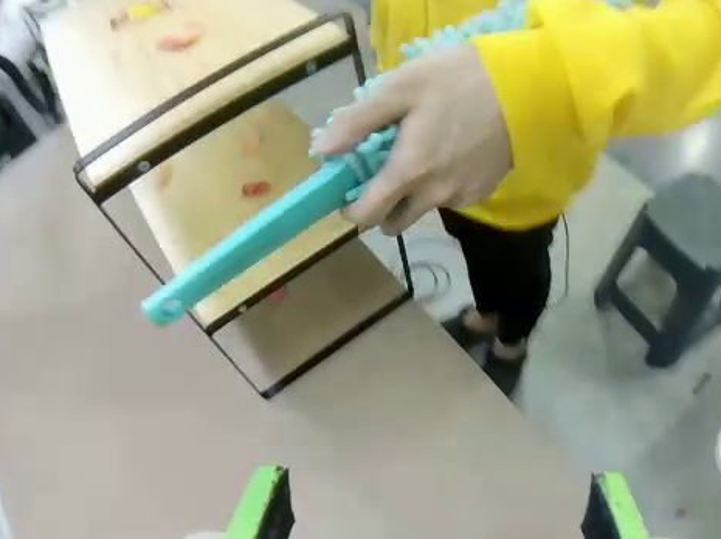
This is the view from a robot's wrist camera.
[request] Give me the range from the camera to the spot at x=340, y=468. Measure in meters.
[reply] It's roughly 0.552 m from the lens.
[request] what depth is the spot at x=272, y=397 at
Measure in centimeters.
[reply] Maybe 62.6 cm.
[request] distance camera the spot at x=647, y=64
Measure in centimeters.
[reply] The camera is 28.1 cm from the spot at x=647, y=64.
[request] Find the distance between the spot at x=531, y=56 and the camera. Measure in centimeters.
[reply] 27.9 cm from the camera.
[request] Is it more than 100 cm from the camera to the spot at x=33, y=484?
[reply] no
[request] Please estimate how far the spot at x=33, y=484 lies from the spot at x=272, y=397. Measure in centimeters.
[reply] ~40.3 cm
